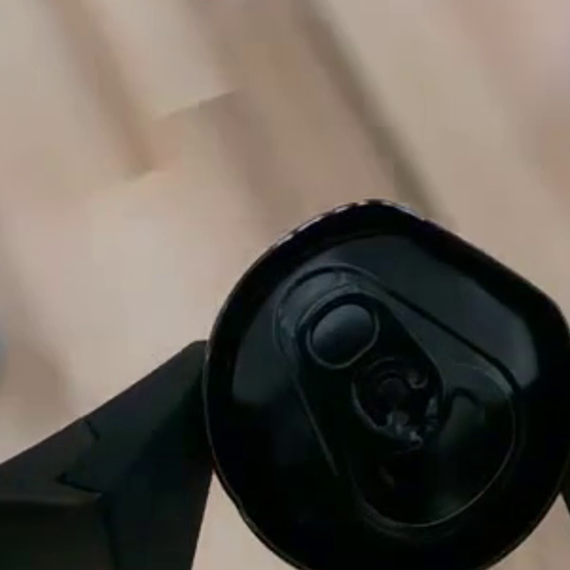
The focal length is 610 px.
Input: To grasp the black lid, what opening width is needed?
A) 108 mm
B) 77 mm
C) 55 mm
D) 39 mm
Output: C
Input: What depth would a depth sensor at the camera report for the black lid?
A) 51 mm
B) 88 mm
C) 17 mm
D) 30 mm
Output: B
